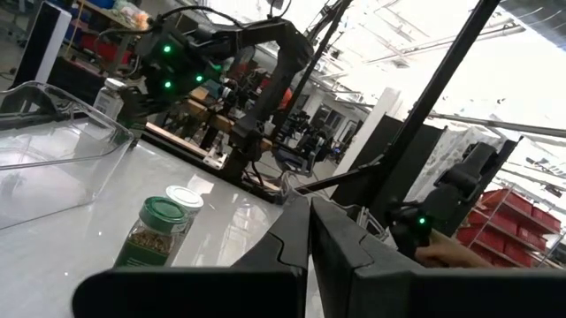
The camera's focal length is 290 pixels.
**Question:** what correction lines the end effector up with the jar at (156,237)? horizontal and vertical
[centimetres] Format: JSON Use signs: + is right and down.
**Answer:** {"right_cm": -13.0, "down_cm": 10.0}

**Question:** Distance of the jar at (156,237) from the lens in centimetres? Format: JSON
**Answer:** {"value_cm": 26.3}

